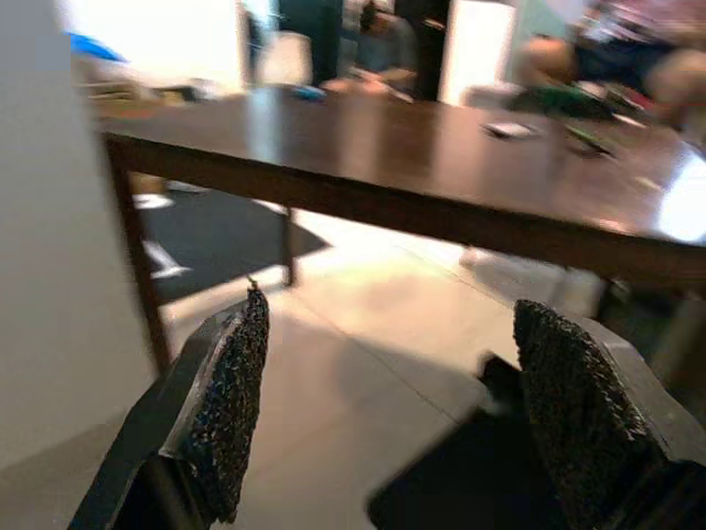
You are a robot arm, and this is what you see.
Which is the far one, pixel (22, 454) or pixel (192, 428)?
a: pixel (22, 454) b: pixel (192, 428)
a: pixel (22, 454)
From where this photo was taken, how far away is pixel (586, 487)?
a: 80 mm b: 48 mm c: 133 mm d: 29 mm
a: 80 mm
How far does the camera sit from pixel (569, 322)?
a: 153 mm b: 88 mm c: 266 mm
b: 88 mm
